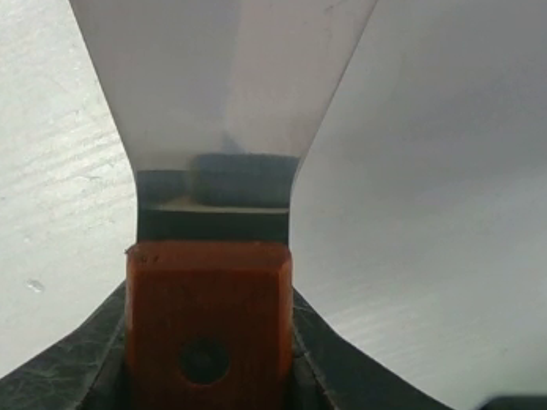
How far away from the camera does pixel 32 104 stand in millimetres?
176

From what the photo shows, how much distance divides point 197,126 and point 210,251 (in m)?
0.020

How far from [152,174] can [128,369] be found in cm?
3.1

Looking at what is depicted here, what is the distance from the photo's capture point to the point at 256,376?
0.308 ft

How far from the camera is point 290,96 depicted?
4.11 inches

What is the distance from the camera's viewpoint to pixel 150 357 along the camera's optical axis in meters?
0.094

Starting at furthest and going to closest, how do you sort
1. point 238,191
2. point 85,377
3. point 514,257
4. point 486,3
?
point 514,257 → point 486,3 → point 238,191 → point 85,377

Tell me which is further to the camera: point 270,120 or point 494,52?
point 494,52

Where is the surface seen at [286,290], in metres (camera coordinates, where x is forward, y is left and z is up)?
(0.097, -0.002, -0.012)

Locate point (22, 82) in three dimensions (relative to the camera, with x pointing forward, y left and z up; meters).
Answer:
(0.174, 0.065, 0.032)

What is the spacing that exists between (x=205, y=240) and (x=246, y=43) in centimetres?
3.1

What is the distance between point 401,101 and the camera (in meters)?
0.172

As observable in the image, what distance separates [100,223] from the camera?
0.191 metres

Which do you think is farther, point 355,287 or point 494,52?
point 355,287

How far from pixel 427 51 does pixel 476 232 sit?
0.052 metres

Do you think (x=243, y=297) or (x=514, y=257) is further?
(x=514, y=257)

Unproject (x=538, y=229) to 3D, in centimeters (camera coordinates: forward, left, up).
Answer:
(18.6, -6.9, -0.6)

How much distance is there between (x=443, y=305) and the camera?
198 millimetres

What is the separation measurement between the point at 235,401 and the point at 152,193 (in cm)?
3.6

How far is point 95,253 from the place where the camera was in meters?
0.196

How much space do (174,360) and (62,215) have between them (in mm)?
109

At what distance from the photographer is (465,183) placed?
7.13 inches

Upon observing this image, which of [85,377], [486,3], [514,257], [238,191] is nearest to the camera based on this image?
[85,377]
